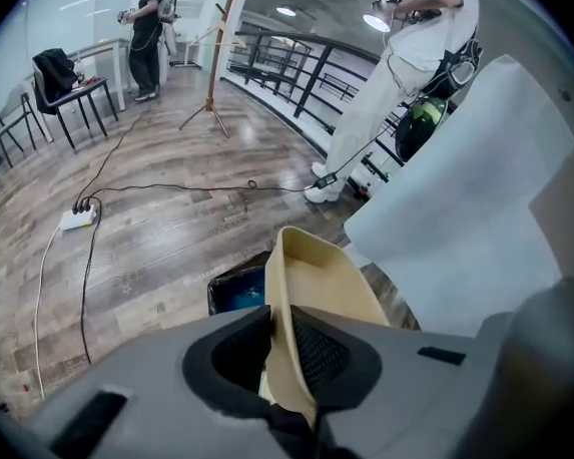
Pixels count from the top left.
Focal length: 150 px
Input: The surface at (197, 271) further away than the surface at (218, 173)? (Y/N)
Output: N.
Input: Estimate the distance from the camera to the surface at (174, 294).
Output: That's 419 mm.
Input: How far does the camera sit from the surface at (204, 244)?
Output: Its depth is about 552 mm.
